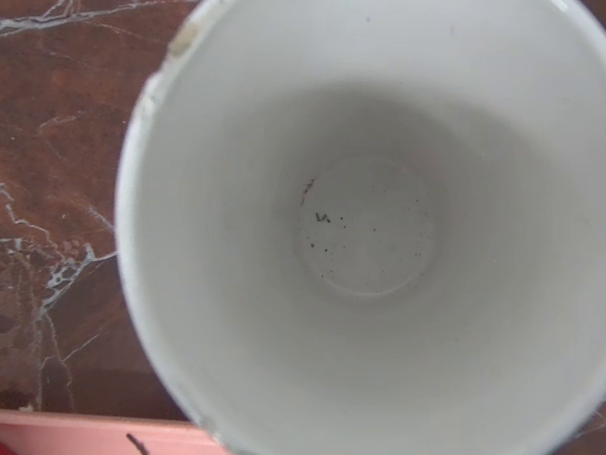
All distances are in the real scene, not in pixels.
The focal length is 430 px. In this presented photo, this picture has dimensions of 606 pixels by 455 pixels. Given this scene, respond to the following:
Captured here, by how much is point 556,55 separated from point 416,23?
0.084 ft

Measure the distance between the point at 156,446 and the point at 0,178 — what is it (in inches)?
4.83

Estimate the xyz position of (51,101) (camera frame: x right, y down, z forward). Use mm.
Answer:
(-105, -51, 204)

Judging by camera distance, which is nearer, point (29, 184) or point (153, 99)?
point (153, 99)

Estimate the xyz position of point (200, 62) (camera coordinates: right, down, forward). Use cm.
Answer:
(-1.6, -2.4, 7.1)

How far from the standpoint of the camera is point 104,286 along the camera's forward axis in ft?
0.638

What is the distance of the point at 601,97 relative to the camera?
0.063 metres

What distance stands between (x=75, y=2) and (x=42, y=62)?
28 millimetres

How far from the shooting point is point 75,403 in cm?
19.3

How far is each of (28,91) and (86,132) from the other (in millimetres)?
31

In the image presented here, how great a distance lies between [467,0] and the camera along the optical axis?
0.228 feet

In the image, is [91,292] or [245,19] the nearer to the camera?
[245,19]

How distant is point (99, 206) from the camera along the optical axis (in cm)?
19.7

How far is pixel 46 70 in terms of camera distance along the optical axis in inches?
8.07

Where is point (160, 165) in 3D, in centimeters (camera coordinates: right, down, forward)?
(-2.2, -0.9, 7.2)

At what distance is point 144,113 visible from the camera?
0.067 metres

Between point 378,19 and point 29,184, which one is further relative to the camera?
point 29,184

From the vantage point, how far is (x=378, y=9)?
2.99 inches

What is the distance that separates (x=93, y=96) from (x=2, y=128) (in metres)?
0.040

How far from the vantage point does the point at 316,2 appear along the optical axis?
0.074 metres

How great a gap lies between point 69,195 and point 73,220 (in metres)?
0.010
